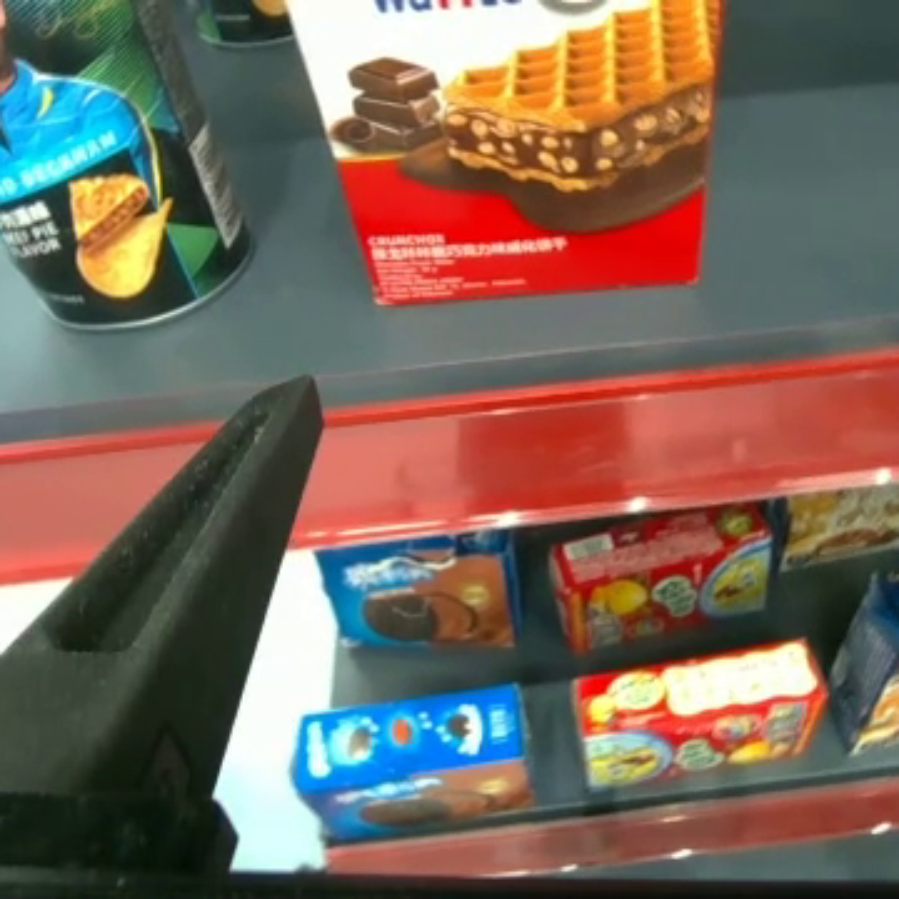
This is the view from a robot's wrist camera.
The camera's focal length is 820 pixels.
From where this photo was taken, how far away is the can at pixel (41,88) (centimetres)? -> It's 18.6cm away.
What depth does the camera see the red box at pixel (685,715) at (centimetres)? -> I'd say 48.0cm.
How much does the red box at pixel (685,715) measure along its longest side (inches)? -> Roughly 5.8in at its longest.
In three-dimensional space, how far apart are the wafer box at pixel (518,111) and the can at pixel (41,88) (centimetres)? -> Estimated: 11.0cm.
